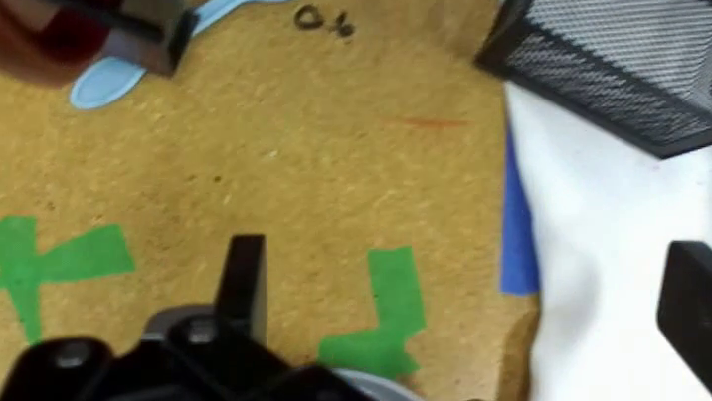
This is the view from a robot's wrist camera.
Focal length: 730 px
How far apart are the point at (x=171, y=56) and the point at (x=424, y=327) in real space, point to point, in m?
0.166 m
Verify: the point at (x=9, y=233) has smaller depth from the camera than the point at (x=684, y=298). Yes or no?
No
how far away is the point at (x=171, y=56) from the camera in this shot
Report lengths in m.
0.310 m
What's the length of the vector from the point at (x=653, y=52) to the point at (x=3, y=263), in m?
0.321 m
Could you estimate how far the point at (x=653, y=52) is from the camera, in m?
0.365 m
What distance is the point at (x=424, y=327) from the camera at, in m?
0.339 m
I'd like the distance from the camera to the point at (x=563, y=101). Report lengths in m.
0.348 m
